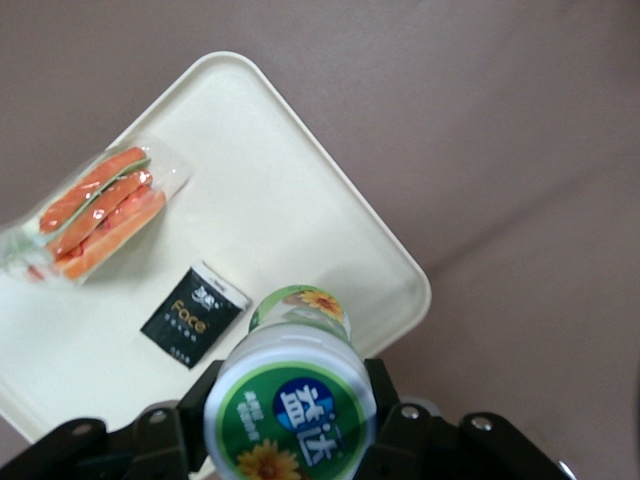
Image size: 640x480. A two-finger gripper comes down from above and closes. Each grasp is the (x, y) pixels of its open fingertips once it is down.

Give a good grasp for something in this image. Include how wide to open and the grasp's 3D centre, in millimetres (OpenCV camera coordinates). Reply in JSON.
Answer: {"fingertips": [[151, 302], [244, 324]], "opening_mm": 81, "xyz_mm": [-107, 62, 325]}

